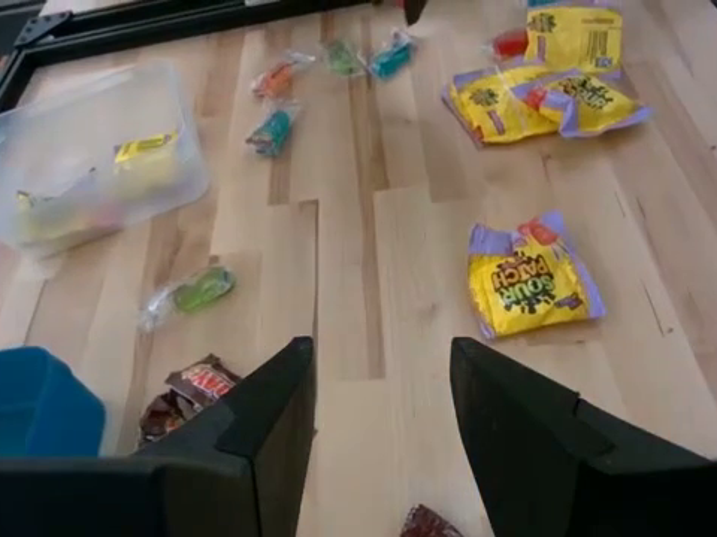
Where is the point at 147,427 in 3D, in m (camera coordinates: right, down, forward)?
(-0.123, 0.093, 0.276)

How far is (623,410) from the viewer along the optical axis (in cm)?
27.0

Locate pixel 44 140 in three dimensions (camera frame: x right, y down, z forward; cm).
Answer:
(-29.6, -12.0, 44.1)

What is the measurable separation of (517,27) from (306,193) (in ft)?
0.89

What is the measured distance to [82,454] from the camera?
283mm

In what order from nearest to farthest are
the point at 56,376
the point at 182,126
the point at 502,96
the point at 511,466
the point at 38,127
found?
the point at 511,466 < the point at 56,376 < the point at 182,126 < the point at 502,96 < the point at 38,127

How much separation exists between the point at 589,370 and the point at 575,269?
0.06 m

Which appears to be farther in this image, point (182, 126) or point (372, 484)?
point (182, 126)

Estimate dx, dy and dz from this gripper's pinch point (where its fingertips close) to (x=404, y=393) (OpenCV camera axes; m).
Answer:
(0.021, 0.055, 0.184)

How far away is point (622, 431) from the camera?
65 mm

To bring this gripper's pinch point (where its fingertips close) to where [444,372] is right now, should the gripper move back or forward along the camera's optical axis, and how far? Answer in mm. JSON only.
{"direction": "forward", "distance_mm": 187}

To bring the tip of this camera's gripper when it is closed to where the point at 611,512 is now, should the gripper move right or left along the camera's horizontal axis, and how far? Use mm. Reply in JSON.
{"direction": "right", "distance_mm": 22}

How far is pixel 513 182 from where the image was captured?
1.211ft

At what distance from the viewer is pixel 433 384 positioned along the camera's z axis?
0.963 feet

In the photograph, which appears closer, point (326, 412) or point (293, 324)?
point (326, 412)

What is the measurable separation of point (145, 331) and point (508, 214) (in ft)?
0.91

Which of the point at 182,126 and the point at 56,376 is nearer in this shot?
the point at 56,376

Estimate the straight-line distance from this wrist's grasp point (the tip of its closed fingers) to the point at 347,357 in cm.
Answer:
20.6

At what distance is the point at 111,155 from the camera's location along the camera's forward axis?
1.485 feet

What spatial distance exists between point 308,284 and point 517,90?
0.23 metres

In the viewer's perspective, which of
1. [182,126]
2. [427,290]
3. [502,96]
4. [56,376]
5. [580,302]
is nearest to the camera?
[56,376]

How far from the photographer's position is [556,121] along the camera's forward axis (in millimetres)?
377

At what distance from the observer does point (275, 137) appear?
424 mm

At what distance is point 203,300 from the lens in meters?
0.35

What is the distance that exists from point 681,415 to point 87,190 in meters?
0.42

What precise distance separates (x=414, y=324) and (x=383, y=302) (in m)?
0.03

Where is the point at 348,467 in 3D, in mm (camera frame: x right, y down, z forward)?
(-6, 114, 274)
